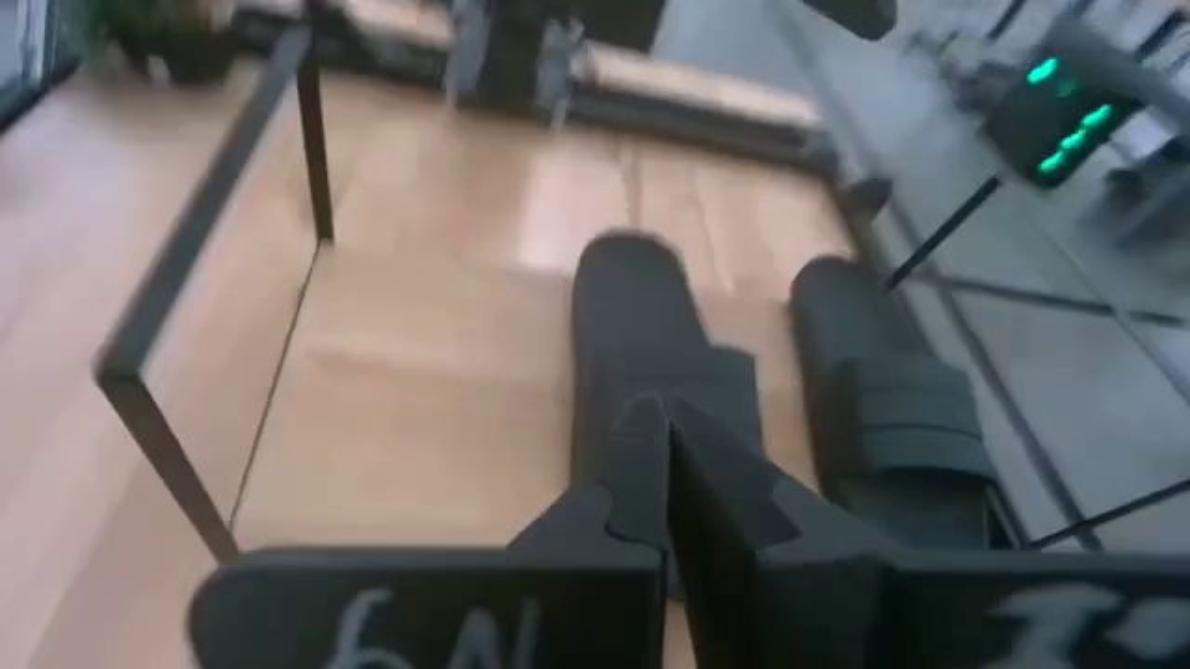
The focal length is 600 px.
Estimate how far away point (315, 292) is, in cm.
35.2
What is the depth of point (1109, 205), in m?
3.09
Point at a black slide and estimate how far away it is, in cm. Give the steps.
Location: (902, 463)
Edge pixels: (812, 425), (969, 386)
Apparent span = √((969 − 812)² + (425 − 386)²) = 162 px
Real span ≈ 8.9 cm
Depth = focal length × real span / apparent span = 600 × 8.9 / 162 = 33.0 cm
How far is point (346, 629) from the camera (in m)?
0.03
